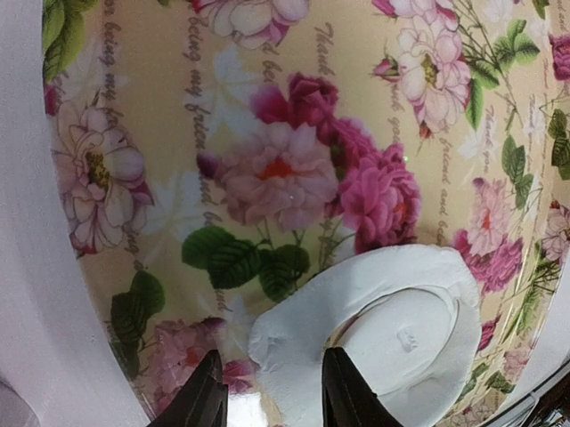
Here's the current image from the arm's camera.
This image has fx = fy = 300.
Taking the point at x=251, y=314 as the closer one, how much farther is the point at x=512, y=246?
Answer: 2.2cm
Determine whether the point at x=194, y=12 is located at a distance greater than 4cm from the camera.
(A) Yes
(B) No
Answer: A
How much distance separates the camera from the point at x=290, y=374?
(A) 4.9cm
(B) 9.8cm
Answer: B
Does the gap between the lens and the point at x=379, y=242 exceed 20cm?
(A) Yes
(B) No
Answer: B
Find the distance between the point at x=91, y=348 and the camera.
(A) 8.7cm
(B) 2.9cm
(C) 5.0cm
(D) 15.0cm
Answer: A
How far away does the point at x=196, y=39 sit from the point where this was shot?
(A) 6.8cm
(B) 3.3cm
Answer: A
